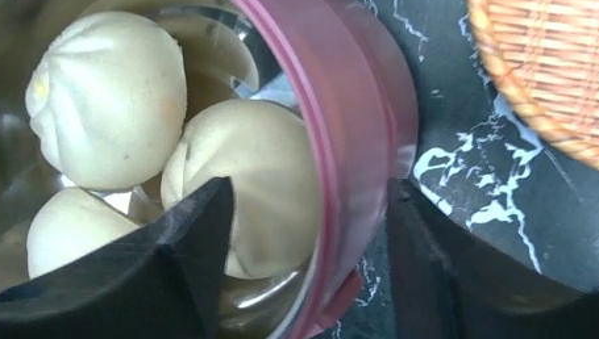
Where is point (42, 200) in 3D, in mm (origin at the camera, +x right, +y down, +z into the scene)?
(-89, 10, 205)

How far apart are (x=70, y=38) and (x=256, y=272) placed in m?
0.091

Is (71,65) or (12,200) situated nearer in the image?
(71,65)

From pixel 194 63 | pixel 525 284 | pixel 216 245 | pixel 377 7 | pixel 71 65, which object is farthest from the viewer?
pixel 377 7

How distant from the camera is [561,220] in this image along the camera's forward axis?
270mm

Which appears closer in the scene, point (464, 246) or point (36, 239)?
point (464, 246)

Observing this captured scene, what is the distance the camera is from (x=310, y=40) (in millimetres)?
140

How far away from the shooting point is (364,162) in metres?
0.156

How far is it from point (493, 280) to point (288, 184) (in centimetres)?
9.9

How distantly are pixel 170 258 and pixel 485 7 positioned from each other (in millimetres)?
196

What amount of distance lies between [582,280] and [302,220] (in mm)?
173

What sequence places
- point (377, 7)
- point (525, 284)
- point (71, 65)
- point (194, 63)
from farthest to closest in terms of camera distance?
point (377, 7)
point (194, 63)
point (71, 65)
point (525, 284)

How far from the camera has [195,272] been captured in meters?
0.113

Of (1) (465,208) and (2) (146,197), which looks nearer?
(2) (146,197)

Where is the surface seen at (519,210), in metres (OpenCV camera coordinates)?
(0.108, 0.020, 0.277)

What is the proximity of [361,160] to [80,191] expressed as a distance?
91 millimetres

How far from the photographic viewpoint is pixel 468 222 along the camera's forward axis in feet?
0.941

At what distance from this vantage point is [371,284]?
312 millimetres

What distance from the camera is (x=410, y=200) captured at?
124 millimetres

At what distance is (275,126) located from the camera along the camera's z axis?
17.6 centimetres

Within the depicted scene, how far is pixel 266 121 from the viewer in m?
0.175

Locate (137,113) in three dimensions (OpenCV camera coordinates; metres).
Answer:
(-0.047, -0.017, 0.169)

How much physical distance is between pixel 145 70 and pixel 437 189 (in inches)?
6.73
